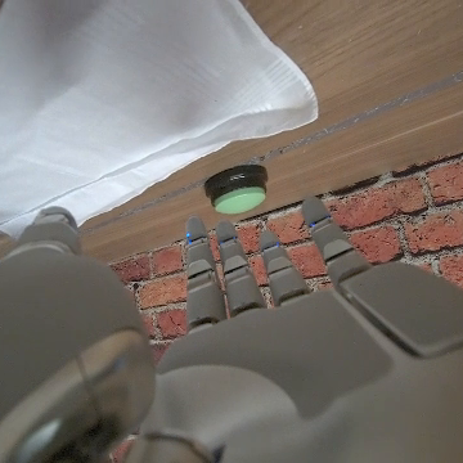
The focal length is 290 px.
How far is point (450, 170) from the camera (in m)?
0.484
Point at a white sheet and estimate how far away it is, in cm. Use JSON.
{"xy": [116, 85], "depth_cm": 18.7}
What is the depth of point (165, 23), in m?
0.153
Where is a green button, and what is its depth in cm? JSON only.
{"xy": [245, 198], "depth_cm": 37.4}
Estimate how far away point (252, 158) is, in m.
0.343
